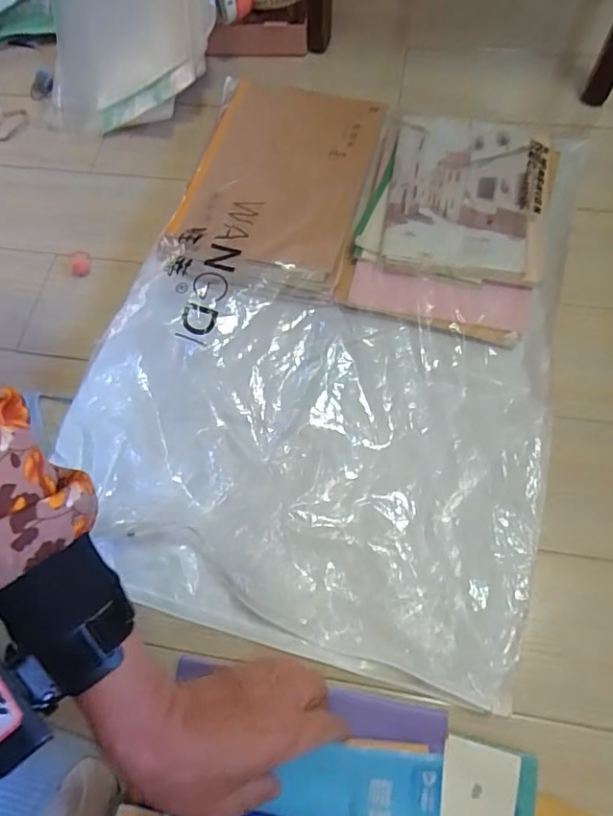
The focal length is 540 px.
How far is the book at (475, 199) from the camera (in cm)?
59.3
